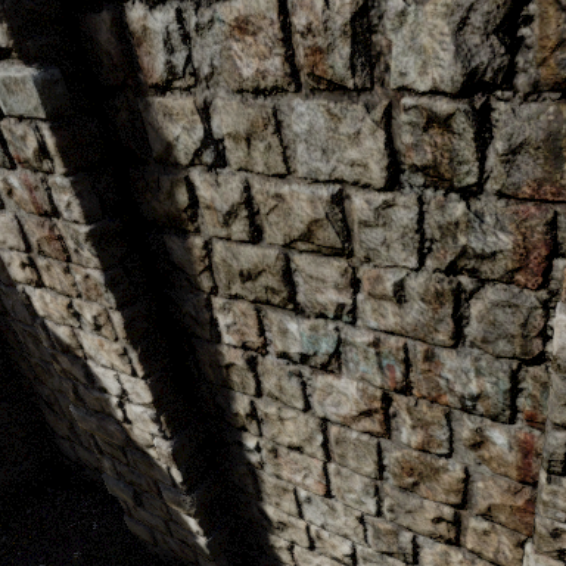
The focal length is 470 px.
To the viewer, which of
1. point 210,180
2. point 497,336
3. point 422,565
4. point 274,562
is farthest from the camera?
point 274,562

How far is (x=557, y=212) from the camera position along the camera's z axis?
6.69 feet

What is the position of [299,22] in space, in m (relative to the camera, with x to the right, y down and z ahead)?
(0.10, -1.28, 2.36)

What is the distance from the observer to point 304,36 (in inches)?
93.4

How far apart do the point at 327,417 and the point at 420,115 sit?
2.34 meters

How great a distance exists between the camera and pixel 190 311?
393cm

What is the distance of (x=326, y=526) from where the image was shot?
4.34 meters

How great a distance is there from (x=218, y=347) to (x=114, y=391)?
3.64ft

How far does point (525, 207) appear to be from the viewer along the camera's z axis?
2110 millimetres

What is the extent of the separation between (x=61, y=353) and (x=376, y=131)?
3550mm

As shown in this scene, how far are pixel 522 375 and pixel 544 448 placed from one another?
0.43 meters

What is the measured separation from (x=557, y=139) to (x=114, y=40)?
2625mm

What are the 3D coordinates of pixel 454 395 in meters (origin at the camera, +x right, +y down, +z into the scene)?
(1.10, 0.71, 2.85)

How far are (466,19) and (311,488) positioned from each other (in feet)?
12.3

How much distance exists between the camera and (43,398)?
254 inches

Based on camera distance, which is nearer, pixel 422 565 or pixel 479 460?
pixel 479 460

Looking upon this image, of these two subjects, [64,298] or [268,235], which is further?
[64,298]

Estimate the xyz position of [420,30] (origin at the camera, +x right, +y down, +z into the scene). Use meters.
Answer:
(0.62, -1.13, 2.05)

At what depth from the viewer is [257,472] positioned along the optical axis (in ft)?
14.9

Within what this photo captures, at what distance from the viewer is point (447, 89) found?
6.85ft

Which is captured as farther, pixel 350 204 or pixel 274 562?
pixel 274 562

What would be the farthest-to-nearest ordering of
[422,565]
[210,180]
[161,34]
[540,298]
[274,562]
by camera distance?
[274,562] → [422,565] → [210,180] → [161,34] → [540,298]

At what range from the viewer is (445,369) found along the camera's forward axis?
2.79 metres
